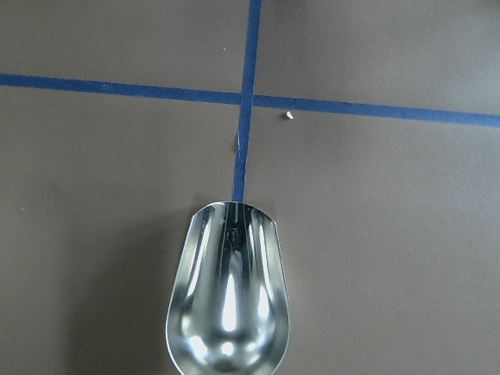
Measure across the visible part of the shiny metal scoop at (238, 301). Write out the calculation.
Physical span: about 9.5 cm
Edges: (170, 301), (287, 301)
Apparent span = 287 - 170 = 117 px
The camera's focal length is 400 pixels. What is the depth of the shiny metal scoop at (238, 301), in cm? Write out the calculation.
Distance = focal length * physical span / apparent span = 400 * 9.5 / 117 = 32.5 cm
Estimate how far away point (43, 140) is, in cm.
34.3
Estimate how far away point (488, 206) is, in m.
0.346
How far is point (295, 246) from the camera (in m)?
0.347
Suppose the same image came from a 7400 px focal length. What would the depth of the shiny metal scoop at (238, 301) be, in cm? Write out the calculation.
Distance = focal length * physical span / apparent span = 7400 * 9.5 / 117 = 600.9 cm
